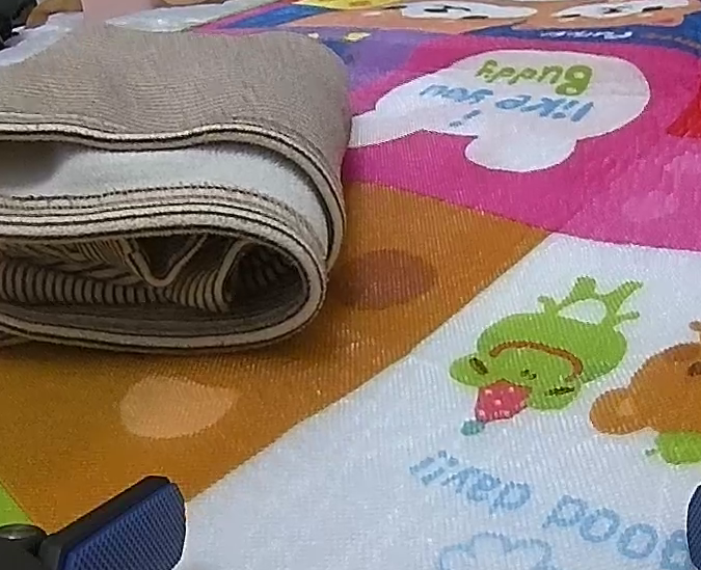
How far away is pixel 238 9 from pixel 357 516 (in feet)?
2.299

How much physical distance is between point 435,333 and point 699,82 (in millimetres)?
230

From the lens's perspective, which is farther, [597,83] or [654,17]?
[654,17]

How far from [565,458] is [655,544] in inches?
1.31

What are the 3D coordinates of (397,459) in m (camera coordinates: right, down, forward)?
(0.011, 0.042, 0.182)

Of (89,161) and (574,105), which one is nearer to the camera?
(89,161)

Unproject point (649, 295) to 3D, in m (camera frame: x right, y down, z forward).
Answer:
(0.089, 0.003, 0.220)

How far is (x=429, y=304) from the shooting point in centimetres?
23.8

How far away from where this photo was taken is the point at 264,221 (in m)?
0.204

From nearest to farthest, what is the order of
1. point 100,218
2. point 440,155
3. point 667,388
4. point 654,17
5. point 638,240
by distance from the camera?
point 667,388 → point 100,218 → point 638,240 → point 440,155 → point 654,17

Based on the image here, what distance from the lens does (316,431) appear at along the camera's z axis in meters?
0.195

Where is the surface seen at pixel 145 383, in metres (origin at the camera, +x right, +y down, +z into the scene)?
(-0.060, 0.028, 0.219)

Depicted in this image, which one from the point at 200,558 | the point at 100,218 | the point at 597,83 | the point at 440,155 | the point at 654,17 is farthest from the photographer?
the point at 654,17

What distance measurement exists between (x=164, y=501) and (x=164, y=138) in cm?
13.2

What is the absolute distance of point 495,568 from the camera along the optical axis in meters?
0.148

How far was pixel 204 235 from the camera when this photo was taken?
215 mm

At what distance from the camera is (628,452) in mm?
168

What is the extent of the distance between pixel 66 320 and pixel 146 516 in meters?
0.140

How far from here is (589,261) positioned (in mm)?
242

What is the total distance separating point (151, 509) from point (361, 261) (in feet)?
0.526

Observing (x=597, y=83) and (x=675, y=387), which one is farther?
(x=597, y=83)

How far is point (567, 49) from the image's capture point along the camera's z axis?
432 millimetres

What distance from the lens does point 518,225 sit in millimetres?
272
